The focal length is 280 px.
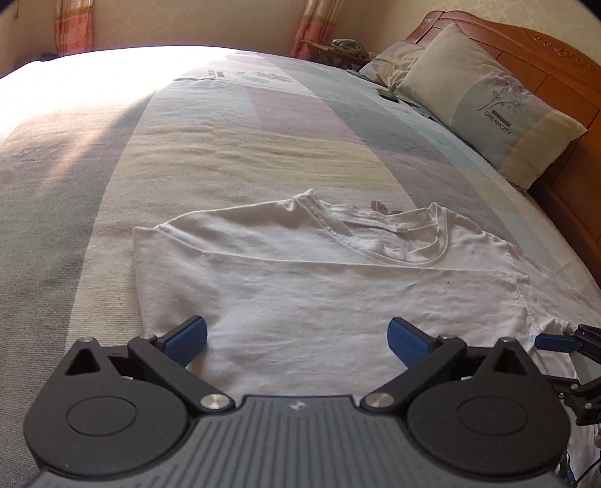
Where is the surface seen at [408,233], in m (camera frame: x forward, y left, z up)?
(0.286, -0.120, 0.021)

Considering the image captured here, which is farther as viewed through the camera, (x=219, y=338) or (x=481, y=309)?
(x=481, y=309)

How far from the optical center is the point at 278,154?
0.324m

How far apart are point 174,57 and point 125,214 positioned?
76.5 centimetres

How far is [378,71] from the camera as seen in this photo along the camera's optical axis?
1176 mm

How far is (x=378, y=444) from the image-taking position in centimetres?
4.6

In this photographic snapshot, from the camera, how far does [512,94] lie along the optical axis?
577mm

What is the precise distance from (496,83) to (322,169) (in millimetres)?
813

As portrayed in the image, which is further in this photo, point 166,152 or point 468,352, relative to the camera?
point 166,152

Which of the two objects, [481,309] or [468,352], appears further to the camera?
[481,309]

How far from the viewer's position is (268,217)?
0.784 feet

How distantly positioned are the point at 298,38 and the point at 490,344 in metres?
2.303

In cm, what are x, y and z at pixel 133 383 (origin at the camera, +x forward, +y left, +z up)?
(5.9, 4.4, -3.5)

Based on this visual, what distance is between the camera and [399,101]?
0.977m

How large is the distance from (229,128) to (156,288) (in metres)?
0.262

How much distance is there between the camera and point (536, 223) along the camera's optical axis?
512 mm

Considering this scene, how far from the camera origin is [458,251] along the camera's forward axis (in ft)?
0.965
